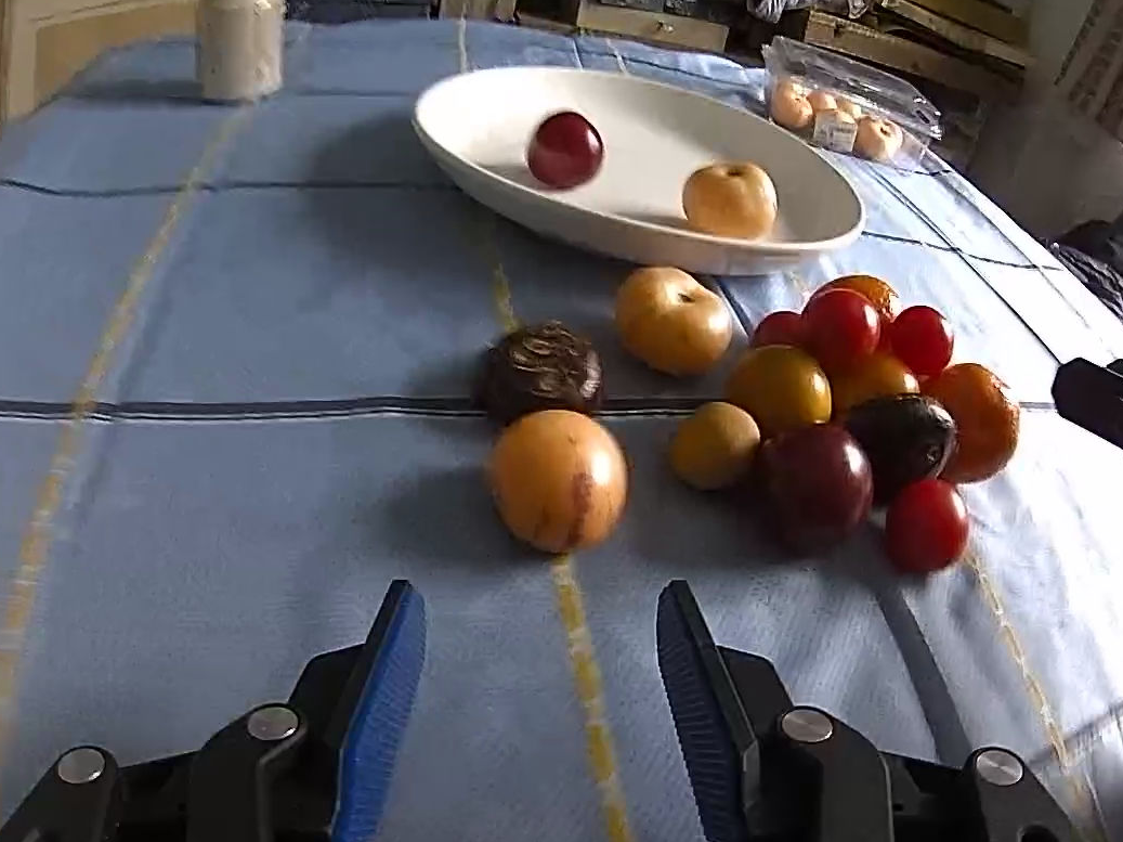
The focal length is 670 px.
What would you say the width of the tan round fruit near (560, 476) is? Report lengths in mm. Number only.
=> 37
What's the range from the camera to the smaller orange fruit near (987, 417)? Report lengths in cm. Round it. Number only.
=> 21
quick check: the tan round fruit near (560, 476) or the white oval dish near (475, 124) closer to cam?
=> tan round fruit
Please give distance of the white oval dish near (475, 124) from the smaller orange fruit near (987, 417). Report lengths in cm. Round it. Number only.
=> 31
